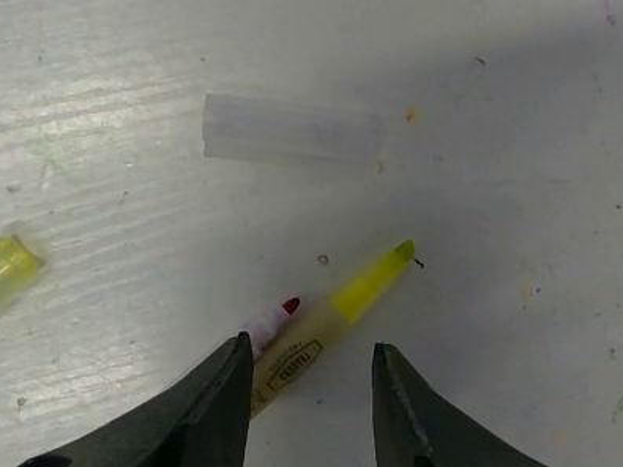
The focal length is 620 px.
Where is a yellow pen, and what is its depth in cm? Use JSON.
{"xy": [319, 328], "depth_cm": 16.7}
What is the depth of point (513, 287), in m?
0.172
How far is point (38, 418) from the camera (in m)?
0.163
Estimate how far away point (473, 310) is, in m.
0.172
